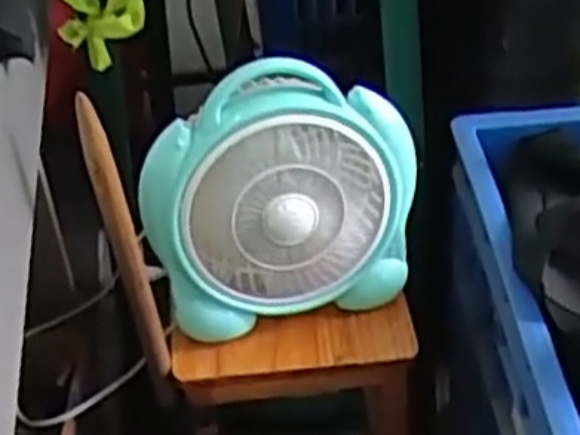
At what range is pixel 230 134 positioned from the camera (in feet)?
2.67

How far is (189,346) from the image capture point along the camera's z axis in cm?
90.6

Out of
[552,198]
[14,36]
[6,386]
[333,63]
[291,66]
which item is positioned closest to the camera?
[6,386]

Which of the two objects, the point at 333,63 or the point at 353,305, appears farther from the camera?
the point at 333,63

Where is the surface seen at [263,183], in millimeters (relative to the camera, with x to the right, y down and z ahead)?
(-23, -29, 835)

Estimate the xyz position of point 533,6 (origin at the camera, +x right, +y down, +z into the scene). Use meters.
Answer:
(0.261, -0.226, 1.059)

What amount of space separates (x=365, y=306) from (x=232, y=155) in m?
0.20

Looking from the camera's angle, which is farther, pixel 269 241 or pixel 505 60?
pixel 505 60

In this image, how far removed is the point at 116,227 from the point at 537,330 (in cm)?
34.8

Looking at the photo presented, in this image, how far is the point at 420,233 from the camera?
1.22 metres

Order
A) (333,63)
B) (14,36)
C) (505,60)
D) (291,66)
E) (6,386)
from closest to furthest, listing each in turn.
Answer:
(6,386) < (14,36) < (291,66) < (505,60) < (333,63)

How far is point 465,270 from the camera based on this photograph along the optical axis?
1179mm

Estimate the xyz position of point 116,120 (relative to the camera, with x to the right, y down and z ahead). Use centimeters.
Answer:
(-17.9, -9.9, 101.5)

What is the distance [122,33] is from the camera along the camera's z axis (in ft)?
2.96

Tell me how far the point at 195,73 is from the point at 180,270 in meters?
0.86

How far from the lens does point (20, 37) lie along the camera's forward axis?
72.9 centimetres

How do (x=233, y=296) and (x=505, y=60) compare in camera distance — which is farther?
(x=505, y=60)

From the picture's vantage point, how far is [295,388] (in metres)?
0.90

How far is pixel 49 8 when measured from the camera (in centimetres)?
90.4

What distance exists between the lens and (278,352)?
35.07 inches

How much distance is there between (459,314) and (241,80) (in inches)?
21.39

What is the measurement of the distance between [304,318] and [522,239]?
8.24 inches

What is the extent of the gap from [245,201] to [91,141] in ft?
0.54
